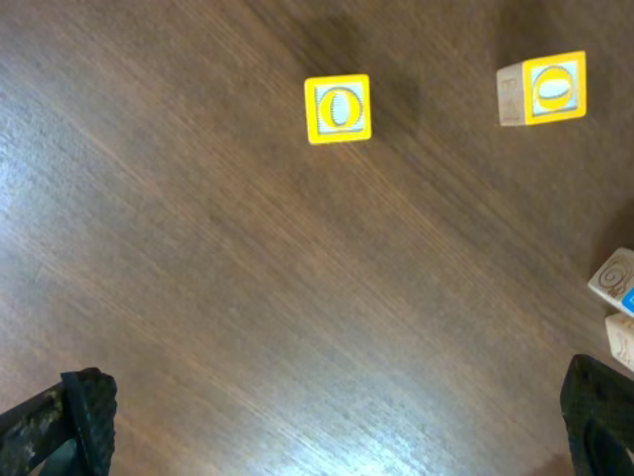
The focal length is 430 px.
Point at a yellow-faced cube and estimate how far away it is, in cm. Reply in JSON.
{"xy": [338, 101], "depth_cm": 20.5}
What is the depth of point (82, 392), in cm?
7.9
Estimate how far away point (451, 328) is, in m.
0.268
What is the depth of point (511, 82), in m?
0.217
